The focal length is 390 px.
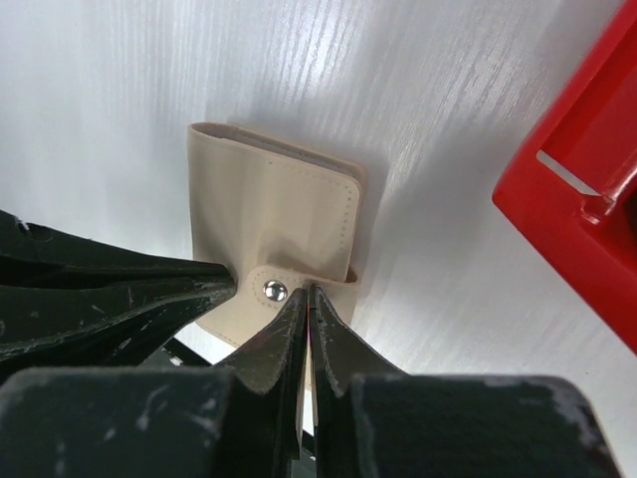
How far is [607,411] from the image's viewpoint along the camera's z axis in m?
0.134

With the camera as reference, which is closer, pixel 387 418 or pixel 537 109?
pixel 387 418

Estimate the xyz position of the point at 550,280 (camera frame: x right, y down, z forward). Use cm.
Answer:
(7.7, 1.3, 12.8)

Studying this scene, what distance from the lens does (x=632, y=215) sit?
0.078 m

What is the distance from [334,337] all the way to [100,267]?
0.290ft

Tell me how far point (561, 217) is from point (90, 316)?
13.0 centimetres

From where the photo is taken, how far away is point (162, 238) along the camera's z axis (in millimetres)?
216

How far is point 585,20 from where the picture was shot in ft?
0.329

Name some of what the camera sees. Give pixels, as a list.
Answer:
- red tray (582,185)

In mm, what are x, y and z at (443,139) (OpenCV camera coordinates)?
(41, -34, 128)

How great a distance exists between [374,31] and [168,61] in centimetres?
9.6

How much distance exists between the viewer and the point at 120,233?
0.768ft

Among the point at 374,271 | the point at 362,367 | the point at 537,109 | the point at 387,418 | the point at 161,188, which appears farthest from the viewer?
the point at 161,188

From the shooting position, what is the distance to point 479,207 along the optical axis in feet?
0.427

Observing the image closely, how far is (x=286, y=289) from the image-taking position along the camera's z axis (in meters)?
0.164

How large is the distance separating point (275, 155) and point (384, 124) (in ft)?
0.133

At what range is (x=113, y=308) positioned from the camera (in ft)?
0.418

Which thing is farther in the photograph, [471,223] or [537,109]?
[471,223]
